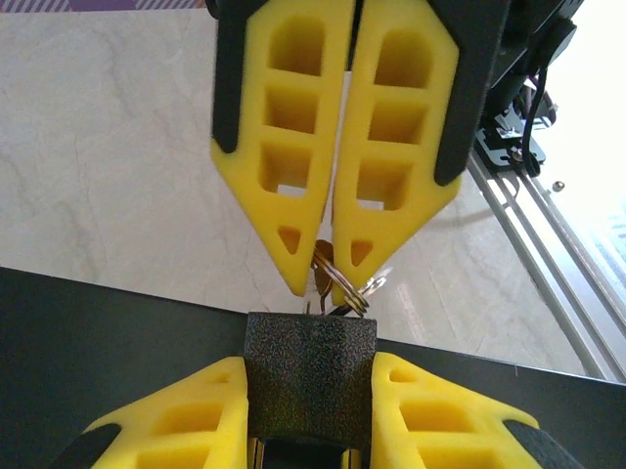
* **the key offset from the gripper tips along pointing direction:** 0.007 m
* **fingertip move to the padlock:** 0.000 m left, then 0.010 m up, then 0.005 m back
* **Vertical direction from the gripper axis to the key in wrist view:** up
